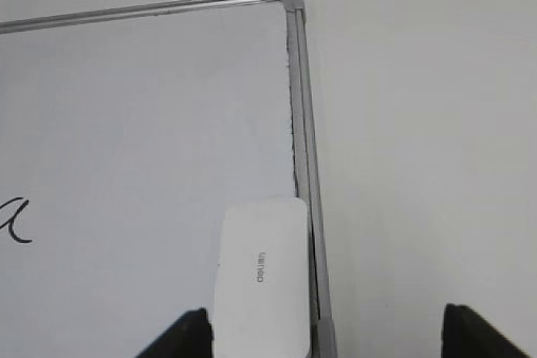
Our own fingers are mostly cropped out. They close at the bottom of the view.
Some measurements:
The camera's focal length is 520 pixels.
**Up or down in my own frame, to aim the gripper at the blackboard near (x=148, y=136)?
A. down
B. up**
A

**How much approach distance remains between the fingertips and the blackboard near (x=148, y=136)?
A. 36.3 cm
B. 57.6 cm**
A

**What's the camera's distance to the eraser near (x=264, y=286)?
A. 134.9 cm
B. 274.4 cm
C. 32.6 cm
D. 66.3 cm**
C

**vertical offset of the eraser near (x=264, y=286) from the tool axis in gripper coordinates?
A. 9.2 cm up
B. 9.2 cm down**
B

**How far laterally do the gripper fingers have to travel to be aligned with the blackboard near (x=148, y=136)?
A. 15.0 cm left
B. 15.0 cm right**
A

